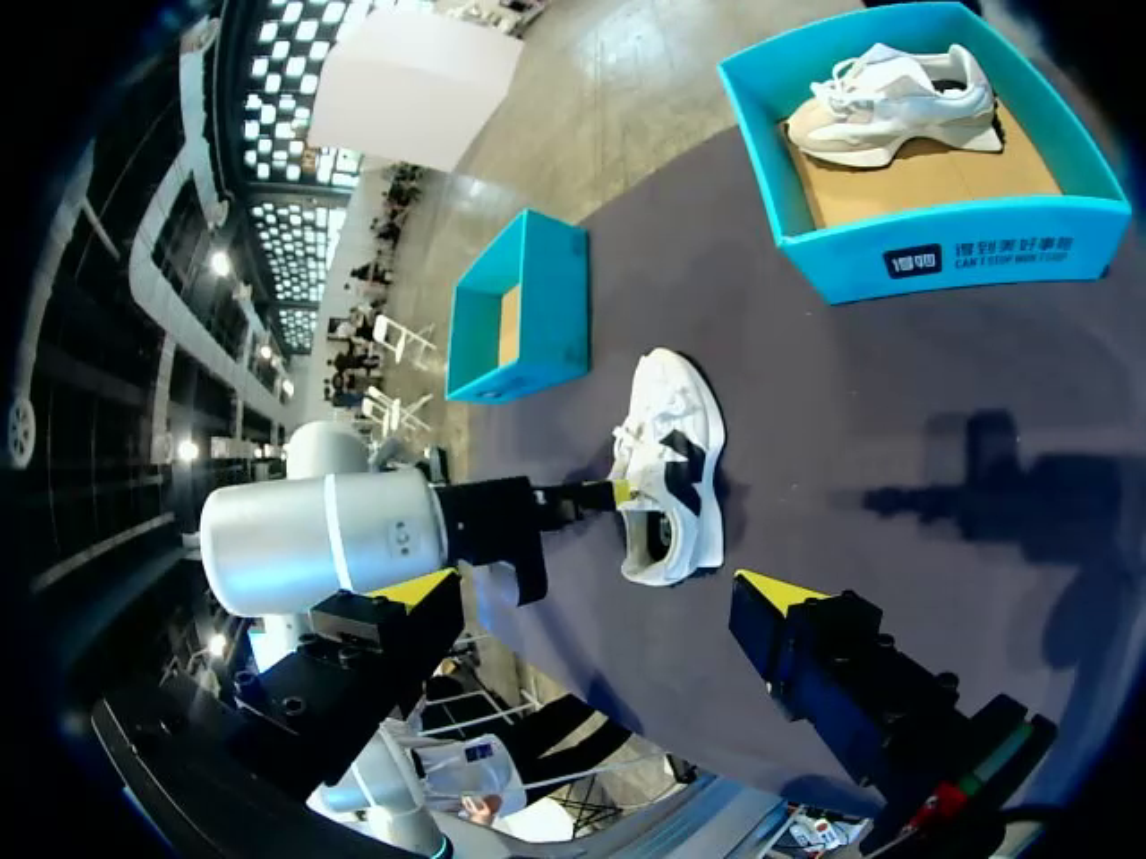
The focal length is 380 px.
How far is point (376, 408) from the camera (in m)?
4.66
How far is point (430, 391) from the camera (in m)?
4.12
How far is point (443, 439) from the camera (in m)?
3.71
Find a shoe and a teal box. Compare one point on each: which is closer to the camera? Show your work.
Shoe: pixel (670, 437), depth ≈ 42.2 cm
Teal box: pixel (539, 251), depth ≈ 58.6 cm
Depths: 42.2 < 58.6
Closer to the camera: shoe
